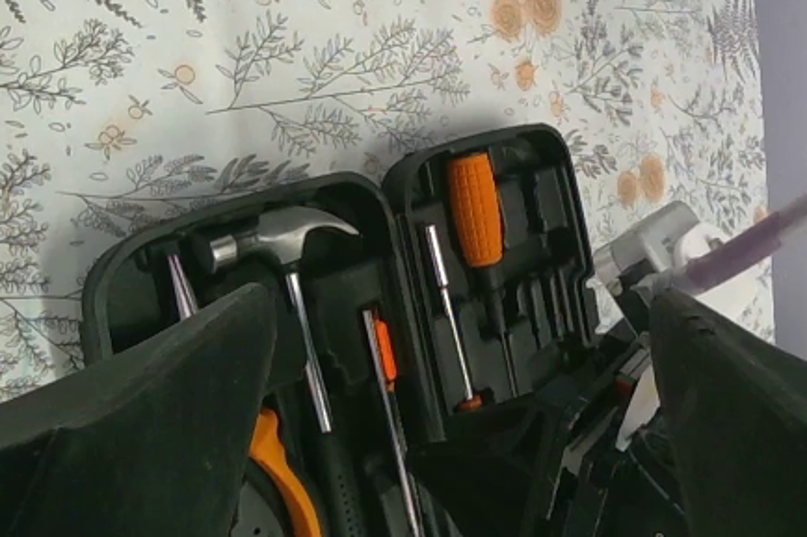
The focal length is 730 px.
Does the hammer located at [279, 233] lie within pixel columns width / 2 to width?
no
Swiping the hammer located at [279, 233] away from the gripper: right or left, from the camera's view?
left
